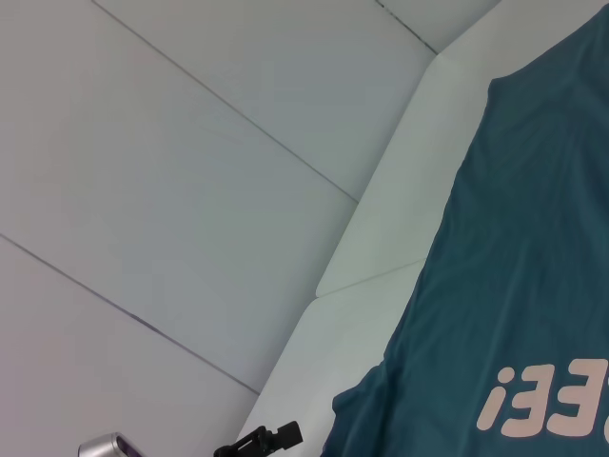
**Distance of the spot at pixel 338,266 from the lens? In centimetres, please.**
95.5cm

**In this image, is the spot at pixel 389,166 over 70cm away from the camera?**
Yes

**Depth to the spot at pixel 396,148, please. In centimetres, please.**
107.3cm

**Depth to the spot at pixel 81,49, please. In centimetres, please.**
92.3cm

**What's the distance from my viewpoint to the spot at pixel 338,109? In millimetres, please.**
1123mm

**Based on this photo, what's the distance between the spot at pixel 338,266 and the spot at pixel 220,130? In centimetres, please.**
31.3cm

